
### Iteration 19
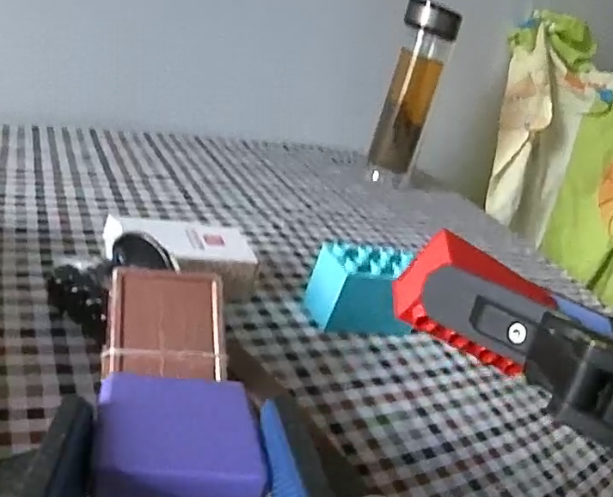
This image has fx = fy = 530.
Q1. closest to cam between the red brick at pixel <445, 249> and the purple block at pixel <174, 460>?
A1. The purple block

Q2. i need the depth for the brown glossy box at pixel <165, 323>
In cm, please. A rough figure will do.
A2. 18cm

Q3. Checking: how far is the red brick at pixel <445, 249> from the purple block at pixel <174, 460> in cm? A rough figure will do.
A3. 11cm

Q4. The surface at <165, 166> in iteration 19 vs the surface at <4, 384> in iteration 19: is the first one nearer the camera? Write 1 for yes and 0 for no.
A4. 0


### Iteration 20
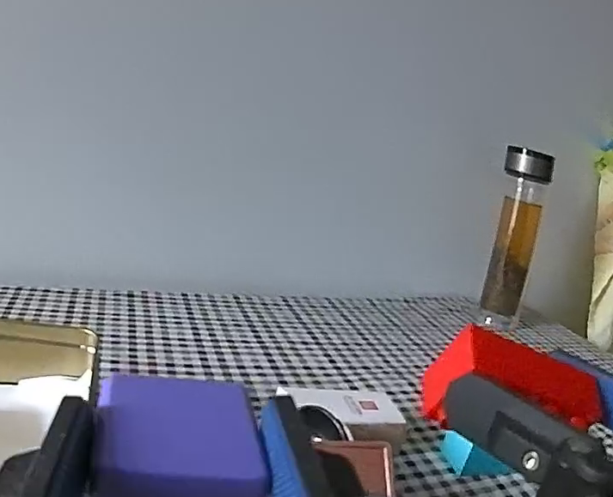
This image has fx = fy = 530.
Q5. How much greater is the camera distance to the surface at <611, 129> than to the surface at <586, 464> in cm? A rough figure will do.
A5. 67cm

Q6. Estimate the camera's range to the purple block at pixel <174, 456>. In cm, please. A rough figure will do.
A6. 10cm

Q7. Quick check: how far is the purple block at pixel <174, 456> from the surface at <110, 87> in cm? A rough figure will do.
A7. 44cm

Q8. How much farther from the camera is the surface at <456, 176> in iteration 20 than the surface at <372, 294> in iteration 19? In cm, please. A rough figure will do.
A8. 37cm

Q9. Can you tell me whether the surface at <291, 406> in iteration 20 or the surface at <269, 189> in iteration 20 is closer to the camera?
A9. The surface at <291, 406> in iteration 20


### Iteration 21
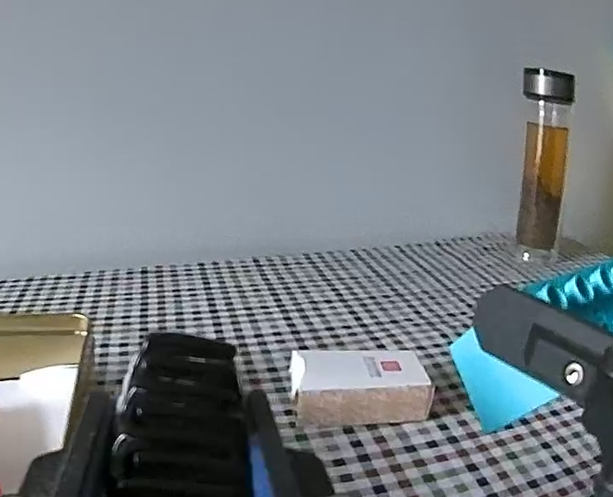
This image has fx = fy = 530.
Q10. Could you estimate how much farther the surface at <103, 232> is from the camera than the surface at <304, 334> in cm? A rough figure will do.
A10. 10cm


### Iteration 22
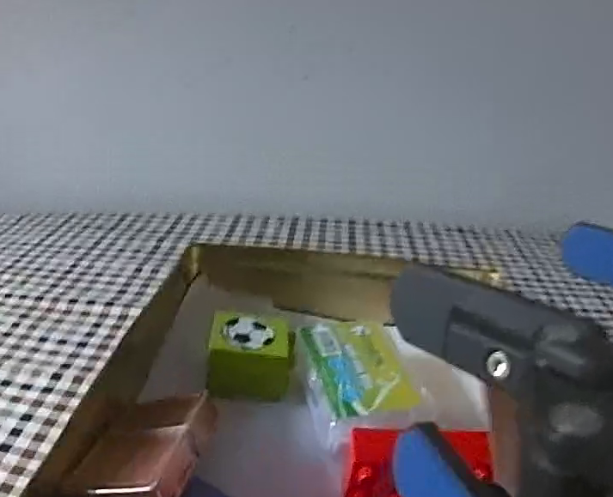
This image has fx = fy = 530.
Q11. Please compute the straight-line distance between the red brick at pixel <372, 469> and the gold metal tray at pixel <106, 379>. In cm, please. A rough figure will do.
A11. 11cm

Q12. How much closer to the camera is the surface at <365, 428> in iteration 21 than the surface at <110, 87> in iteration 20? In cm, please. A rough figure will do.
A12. 18cm

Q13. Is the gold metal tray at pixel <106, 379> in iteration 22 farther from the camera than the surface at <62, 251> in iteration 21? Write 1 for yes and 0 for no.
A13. 0

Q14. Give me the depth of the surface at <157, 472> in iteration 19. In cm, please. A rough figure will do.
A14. 10cm

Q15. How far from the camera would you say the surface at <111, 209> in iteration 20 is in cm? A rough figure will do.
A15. 49cm

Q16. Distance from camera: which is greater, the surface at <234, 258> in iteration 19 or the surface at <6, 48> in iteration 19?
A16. The surface at <6, 48> in iteration 19

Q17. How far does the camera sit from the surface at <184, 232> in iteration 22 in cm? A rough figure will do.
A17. 47cm

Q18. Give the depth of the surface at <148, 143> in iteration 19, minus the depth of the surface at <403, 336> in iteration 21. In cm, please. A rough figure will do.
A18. 9cm

